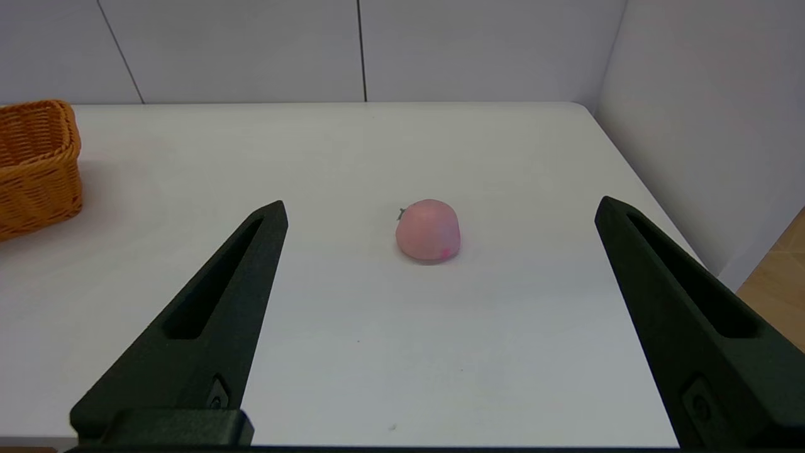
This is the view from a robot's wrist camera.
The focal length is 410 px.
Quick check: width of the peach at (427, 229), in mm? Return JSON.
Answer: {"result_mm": 63}
